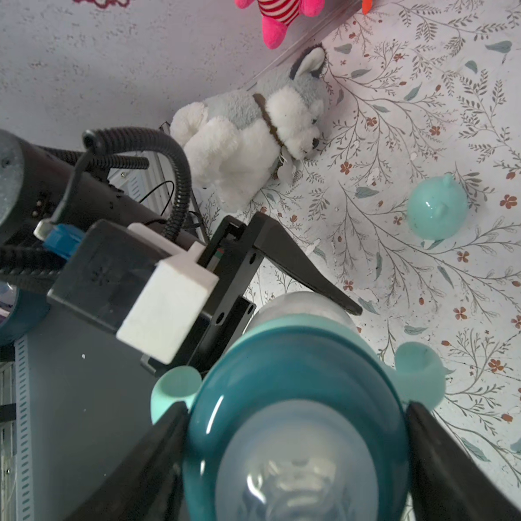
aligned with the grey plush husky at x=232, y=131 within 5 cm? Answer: No.
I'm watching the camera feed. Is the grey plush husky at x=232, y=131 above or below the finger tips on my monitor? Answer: Above.
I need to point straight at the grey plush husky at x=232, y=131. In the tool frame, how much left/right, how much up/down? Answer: 8.9 cm left and 5.3 cm up.
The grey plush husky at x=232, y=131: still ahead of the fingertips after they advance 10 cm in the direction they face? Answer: Yes.
